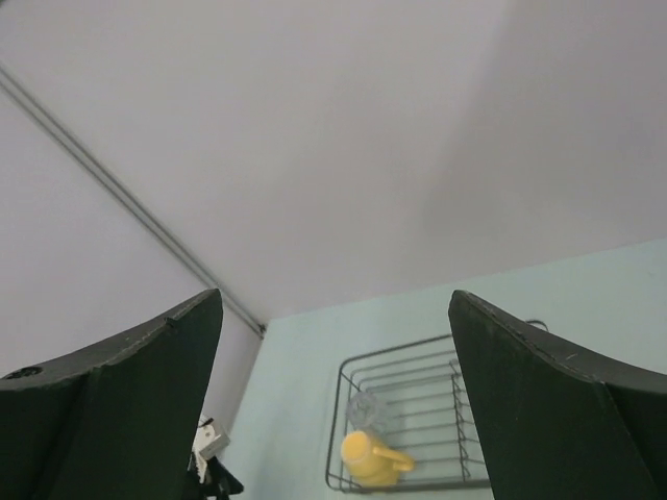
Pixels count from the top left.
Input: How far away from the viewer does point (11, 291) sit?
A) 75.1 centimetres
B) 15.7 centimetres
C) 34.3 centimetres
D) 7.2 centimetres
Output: A
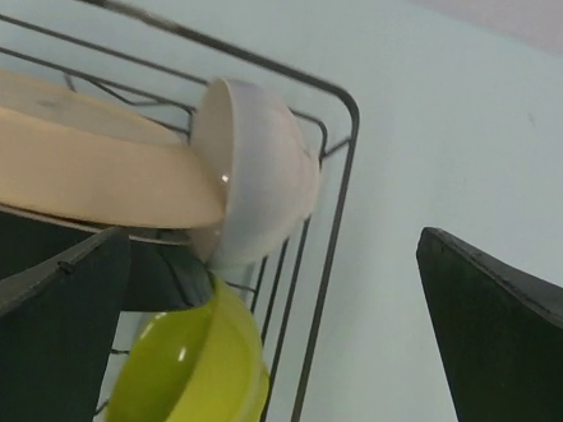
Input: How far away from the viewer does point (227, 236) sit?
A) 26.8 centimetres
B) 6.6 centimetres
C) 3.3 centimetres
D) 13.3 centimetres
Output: A
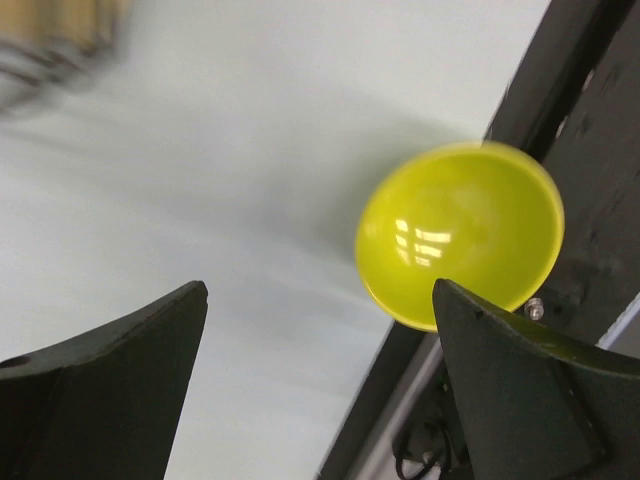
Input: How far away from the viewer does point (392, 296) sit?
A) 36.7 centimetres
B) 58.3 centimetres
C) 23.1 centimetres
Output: C
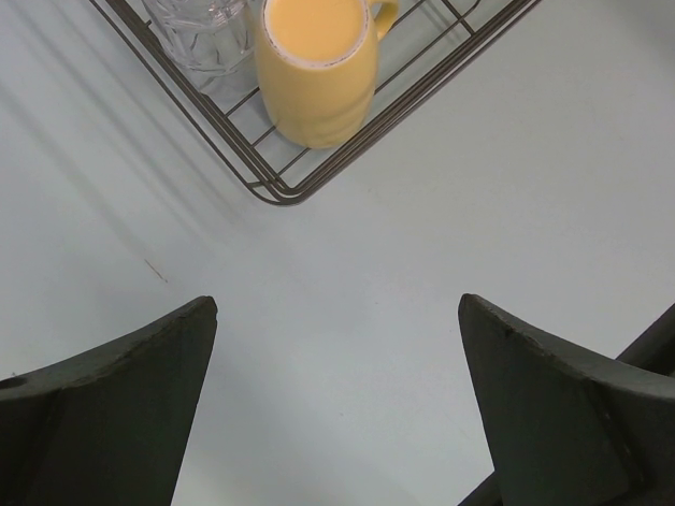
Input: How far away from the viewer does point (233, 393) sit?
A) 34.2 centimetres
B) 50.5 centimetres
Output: A
